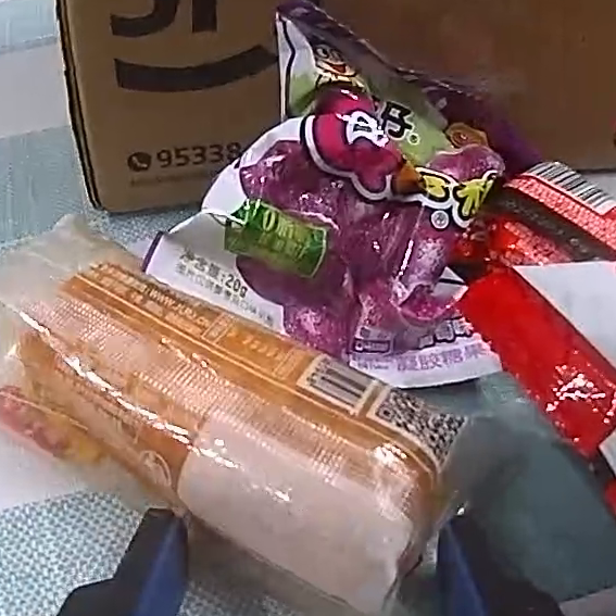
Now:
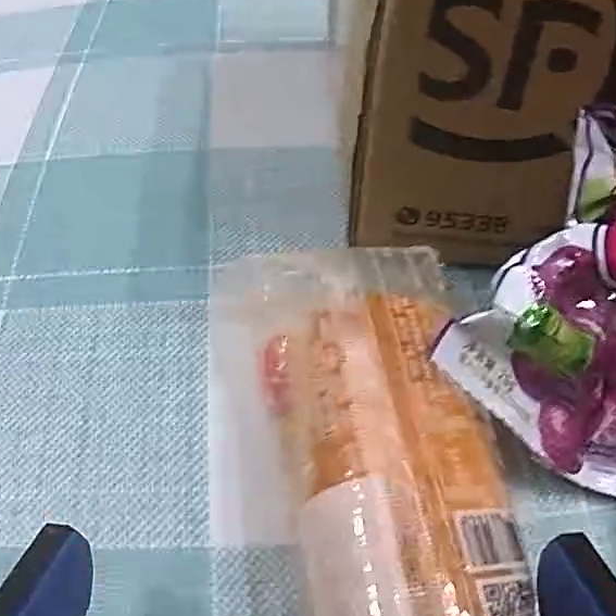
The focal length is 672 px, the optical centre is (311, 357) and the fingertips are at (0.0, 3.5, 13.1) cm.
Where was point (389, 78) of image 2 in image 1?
[82, 28]
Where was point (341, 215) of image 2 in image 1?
[91, 180]
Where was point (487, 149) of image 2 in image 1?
[196, 76]
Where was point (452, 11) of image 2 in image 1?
out of view
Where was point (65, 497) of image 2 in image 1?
out of view
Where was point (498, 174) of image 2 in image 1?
[214, 99]
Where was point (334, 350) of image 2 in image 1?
[69, 297]
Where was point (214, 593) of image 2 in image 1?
out of view
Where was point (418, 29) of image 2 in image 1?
out of view
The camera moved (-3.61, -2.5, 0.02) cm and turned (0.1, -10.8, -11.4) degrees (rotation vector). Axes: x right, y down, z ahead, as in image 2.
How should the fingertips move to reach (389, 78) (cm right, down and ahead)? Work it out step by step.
Same point in image 1: (82, 28)
Lens distortion: too large to triangulate
Depth by eye: about 18.1 cm
Right of the camera: about 2.2 cm
Down from the camera: about -8.0 cm
Offset = (right, down, depth) - fingertips = (2.2, -8.0, 18.1) - (0.0, 3.5, 13.1) = (2.2, -11.5, 5.0) cm
Between the fingers? no
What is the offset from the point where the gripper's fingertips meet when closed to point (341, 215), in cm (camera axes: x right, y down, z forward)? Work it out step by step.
Same point in image 1: (91, 180)
Lens distortion: too large to triangulate
Depth by eye: about 26.5 cm
Right of the camera = (x - centre x) * depth / focal length = (341 - 311) * 26.5 / 672 = 1.2 cm
Down from the camera = (y - centre y) * depth / focal length = (215 - 357) * 26.5 / 672 = -5.6 cm
Offset = (right, down, depth) - fingertips = (1.2, -5.6, 26.5) - (0.0, 3.5, 13.1) = (1.2, -9.1, 13.4) cm
Between the fingers? no
